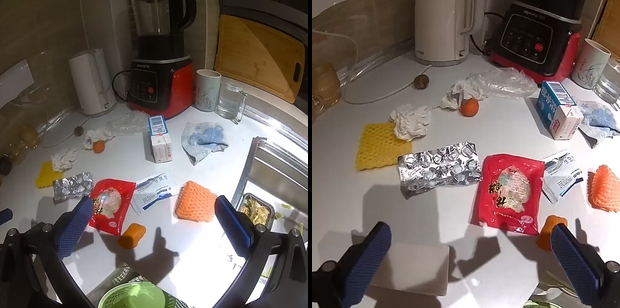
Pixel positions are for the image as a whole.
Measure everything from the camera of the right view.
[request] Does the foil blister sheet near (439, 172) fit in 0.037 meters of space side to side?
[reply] No
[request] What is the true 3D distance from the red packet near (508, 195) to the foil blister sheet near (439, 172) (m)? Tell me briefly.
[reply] The distance is about 0.106 meters.
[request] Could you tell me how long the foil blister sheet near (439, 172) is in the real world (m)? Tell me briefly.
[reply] Roughly 0.122 meters.
